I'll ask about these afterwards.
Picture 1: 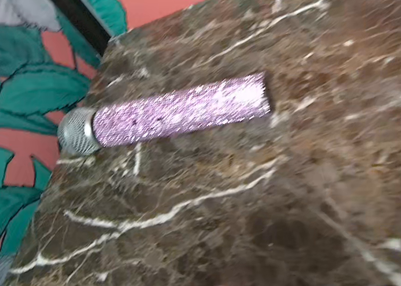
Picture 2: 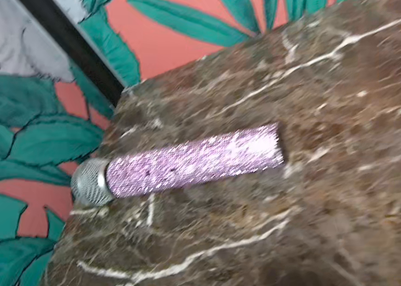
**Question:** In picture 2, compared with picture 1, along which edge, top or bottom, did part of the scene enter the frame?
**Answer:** Top.

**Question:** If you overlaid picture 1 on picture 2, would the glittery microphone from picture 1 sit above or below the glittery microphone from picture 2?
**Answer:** Above.

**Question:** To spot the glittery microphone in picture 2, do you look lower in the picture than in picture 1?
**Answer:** Yes.

